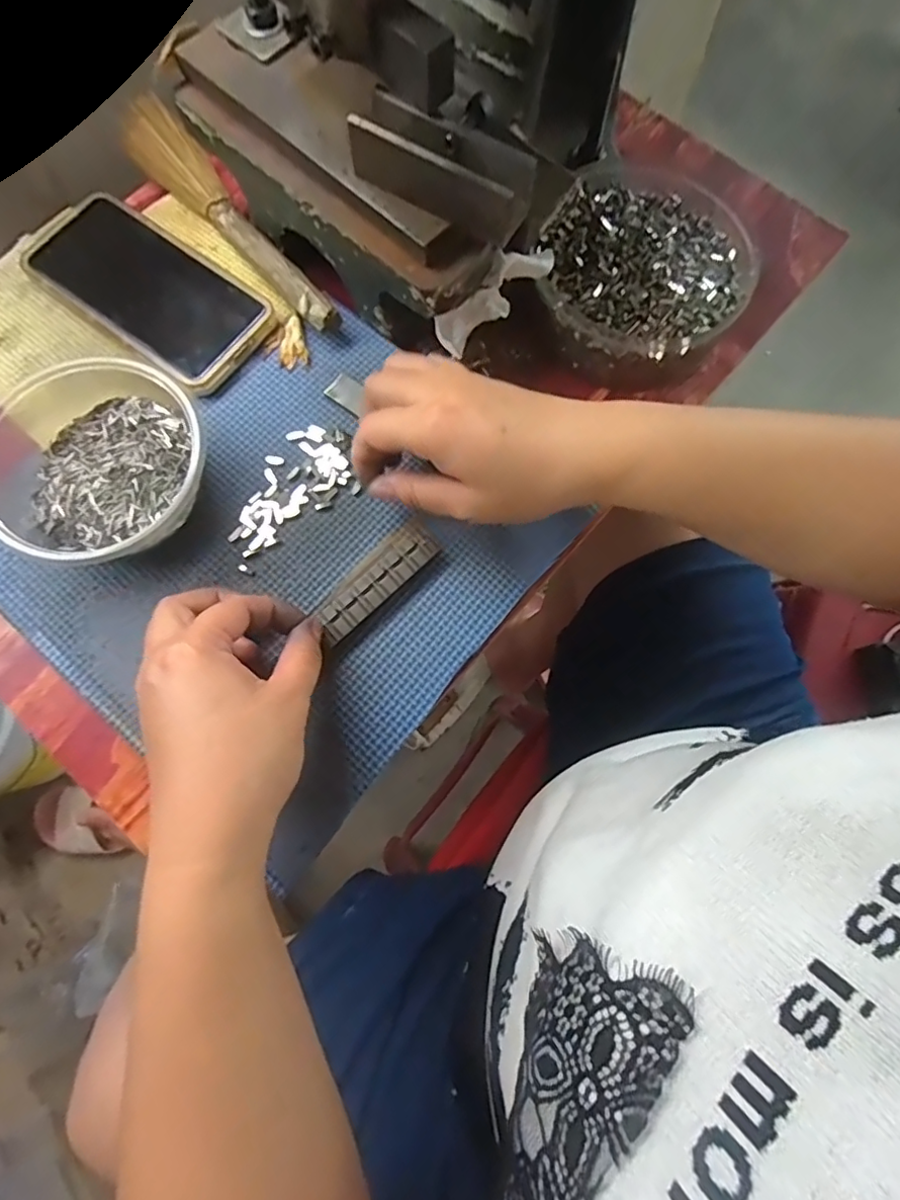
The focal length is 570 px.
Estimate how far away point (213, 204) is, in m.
0.36
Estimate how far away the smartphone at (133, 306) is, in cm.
36.0
